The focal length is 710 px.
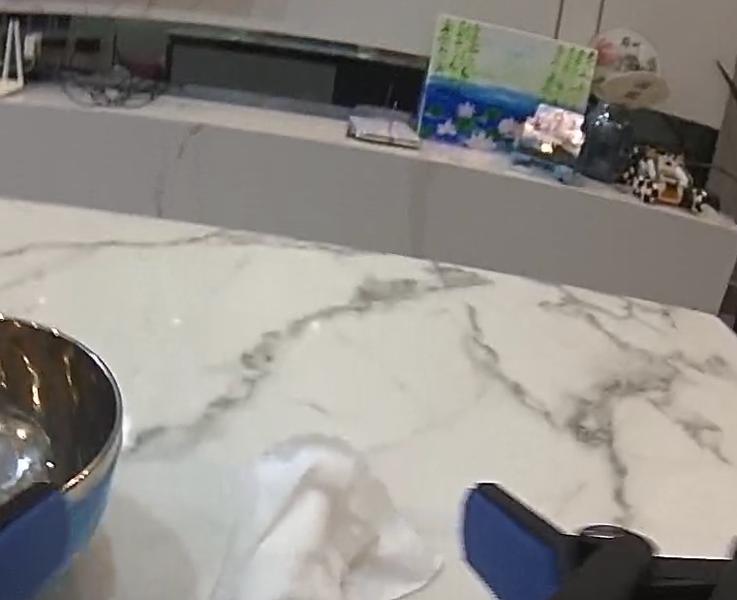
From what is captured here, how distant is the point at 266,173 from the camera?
4.829 feet

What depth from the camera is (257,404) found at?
366 mm

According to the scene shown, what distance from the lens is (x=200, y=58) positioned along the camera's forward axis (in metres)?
1.62

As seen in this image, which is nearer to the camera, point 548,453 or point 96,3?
point 548,453

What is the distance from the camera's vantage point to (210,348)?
40.8 cm

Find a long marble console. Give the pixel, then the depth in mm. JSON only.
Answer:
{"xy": [174, 150], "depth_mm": 1450}

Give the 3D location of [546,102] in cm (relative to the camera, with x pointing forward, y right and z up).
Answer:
(163.0, 42.6, 46.0)

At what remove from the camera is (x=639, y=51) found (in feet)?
5.13

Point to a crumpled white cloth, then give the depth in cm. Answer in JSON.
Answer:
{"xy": [322, 557], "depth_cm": 23.9}

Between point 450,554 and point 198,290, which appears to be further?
point 198,290

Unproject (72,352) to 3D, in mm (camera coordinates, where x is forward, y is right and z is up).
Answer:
(242, -105, -18)

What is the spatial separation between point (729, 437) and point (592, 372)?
0.346 ft

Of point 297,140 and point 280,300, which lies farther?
point 297,140

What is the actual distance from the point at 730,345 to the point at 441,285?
264mm

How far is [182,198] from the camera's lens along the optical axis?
1.48 metres

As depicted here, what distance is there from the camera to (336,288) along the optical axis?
522 mm

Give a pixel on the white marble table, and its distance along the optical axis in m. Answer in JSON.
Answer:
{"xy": [515, 365], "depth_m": 0.462}

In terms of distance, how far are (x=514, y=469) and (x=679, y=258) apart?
1.34m

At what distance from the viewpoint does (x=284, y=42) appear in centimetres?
162.6

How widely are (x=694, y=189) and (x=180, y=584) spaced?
160.8 cm
